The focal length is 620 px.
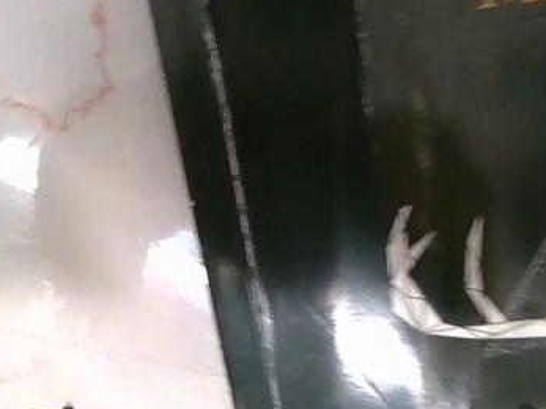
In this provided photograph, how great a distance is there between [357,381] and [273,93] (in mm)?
56

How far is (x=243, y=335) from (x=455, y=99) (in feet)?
0.18

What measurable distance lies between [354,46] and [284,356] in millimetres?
56

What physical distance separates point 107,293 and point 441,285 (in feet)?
0.20

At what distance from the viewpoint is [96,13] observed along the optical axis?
3.81 inches

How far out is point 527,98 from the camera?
0.303 feet

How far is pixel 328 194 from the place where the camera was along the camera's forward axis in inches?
3.85

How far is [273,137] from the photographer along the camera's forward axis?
94 millimetres

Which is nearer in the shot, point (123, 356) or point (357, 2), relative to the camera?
point (357, 2)

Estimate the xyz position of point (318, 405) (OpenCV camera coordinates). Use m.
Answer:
(0.009, 0.038, 0.116)

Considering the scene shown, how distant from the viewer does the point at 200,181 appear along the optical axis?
98mm

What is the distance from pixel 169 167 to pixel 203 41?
1.01 inches

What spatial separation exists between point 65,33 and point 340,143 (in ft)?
0.15

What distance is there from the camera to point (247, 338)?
0.11m

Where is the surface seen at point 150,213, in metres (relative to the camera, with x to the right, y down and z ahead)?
(-0.021, 0.002, 0.109)

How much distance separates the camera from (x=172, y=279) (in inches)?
4.45

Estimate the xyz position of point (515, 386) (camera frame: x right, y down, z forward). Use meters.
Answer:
(0.045, 0.034, 0.113)

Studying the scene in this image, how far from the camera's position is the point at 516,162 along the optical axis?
9.6cm

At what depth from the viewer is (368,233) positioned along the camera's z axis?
10.0cm
